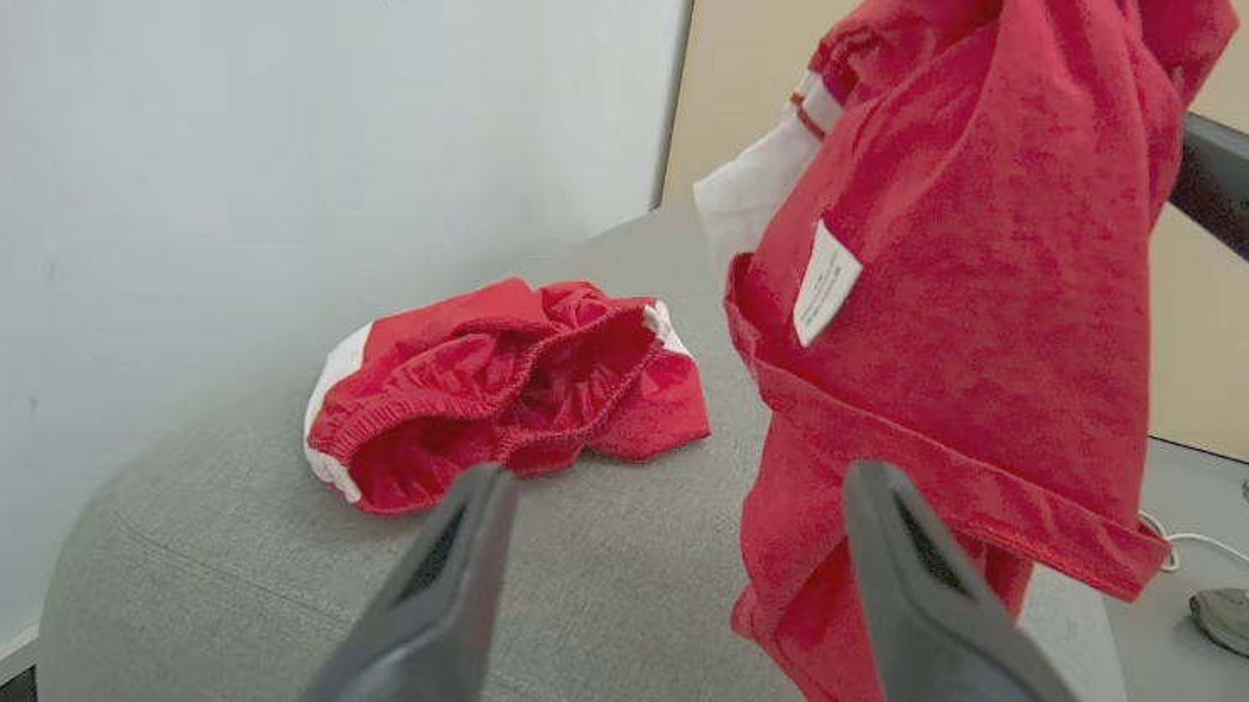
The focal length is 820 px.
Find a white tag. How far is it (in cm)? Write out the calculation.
Position in the image: (824, 282)
Edges: (814, 339), (840, 242)
Apparent size = √((840 - 814)² + (339 - 242)²) = 100 px
Real size ≈ 2.4 cm
Depth = focal length · real size / apparent size = 820 · 2.4 / 100 = 19.7 cm
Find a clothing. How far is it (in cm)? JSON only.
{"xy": [996, 151], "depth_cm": 18.5}
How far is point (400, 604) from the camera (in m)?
0.083
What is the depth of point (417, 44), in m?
0.857
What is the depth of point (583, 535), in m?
0.403
